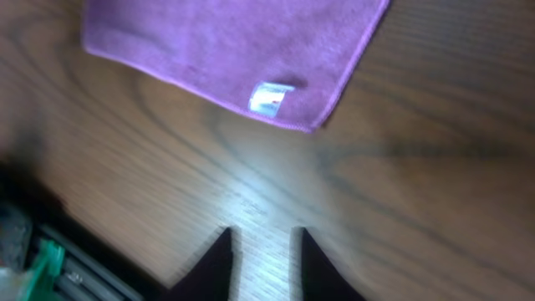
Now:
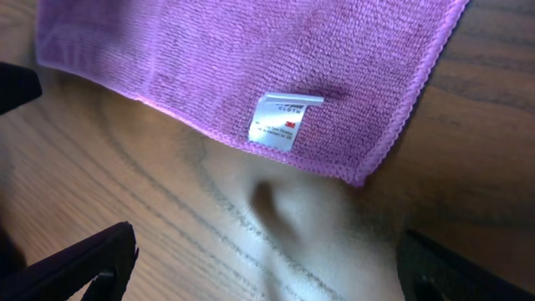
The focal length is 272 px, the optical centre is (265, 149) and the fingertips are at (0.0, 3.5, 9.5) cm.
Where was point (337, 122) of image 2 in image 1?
[302, 101]
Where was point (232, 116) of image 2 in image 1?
[241, 96]
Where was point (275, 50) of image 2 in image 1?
[268, 57]
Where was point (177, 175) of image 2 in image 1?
[198, 134]
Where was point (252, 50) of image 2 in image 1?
[254, 56]
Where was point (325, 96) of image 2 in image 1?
[295, 86]
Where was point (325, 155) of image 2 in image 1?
[294, 119]
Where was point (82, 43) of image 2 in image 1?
[128, 41]
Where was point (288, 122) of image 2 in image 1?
[274, 101]
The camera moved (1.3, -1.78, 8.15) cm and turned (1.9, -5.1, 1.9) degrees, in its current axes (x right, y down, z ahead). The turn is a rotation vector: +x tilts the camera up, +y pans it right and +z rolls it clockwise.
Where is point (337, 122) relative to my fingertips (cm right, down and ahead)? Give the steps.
In image 1: (302, 101)
Lens distortion: small
Without the rotation = (302, 101) rotated by (-1.9, 5.1, -1.9) degrees = (325, 108)
Disparity in y = 108 − 122 = -14 px
Pixels from centre = 108 − 149 = -41 px
Depth = (focal length × move down − pixels from centre × move ahead) / disparity = (272 × (-1.78) − (-41) × 8.15) / (-14) = (-484.16 − (-334.15)) / (-14) = -150.01 / (-14) = 10.7 cm
Right of the camera = (x − centre x) × depth / focal length = (337 − 265) × 10.7 / 272 = 2.8 cm
Down from the camera = (y − centre y) × depth / focal length = (122 − 149) × 10.7 / 272 = -1.1 cm
From the fingertips = (right, down, depth) − fingertips = (2.8, -1.1, 10.7) − (0.0, 3.5, 9.5) = (2.8, -4.6, 1.2) cm
If I closed now, would that point be between the fingertips? no
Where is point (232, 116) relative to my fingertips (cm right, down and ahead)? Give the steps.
In image 1: (241, 96)
Lens distortion: small
Without the rotation = (241, 96) rotated by (-1.9, 5.1, -1.9) degrees = (264, 106)
Disparity in x = 264 − 232 = 32 px
Pixels from centre = 264 − 265 = -1 px
Depth = (focal length × move right − pixels from centre × move ahead) / disparity = (272 × 1.3 − (-1) × 8.15) / 32 = (353.6 − (-8.15)) / 32 = 361.75 / 32 = 11.3 cm
Right of the camera = (x − centre x) × depth / focal length = (232 − 265) × 11.3 / 272 = -1.4 cm
Down from the camera = (y − centre y) × depth / focal length = (116 − 149) × 11.3 / 272 = -1.4 cm
From the fingertips = (right, down, depth) − fingertips = (-1.4, -1.4, 11.3) − (0.0, 3.5, 9.5) = (-1.4, -4.9, 1.8) cm
If I closed now, would that point be between the fingertips? no
